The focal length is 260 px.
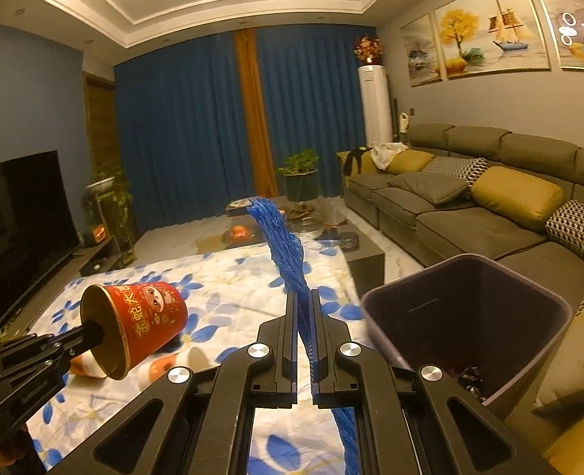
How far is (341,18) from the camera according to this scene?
2.442 meters

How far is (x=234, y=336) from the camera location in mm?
372

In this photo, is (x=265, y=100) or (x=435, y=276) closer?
(x=435, y=276)

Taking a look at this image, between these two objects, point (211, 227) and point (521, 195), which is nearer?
point (521, 195)

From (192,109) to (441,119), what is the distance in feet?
9.573

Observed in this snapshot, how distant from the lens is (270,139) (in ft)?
10.246

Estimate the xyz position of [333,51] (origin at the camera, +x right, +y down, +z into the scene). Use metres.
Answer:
(0.531, -2.469, 2.781)

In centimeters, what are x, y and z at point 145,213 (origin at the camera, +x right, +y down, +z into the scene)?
(-201.7, -32.7, 317.8)

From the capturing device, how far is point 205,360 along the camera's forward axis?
32.7 centimetres

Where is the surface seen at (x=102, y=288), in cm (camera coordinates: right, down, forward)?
(-12.8, 3.4, 13.9)

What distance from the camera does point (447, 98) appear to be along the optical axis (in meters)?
1.979

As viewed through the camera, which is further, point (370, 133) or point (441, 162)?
point (370, 133)

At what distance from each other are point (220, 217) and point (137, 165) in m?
1.389

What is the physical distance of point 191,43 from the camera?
2499 mm

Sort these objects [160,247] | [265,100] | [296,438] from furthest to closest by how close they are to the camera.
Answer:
[265,100] → [160,247] → [296,438]

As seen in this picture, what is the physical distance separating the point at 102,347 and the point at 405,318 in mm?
398

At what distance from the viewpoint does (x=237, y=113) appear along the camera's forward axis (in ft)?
9.668

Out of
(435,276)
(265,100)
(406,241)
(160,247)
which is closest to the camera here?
(435,276)

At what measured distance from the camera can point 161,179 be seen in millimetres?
3075

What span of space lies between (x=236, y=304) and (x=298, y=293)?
0.355 m

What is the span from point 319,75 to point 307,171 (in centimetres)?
225.2

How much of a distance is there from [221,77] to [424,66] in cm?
240.9

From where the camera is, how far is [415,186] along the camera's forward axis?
5.593 ft
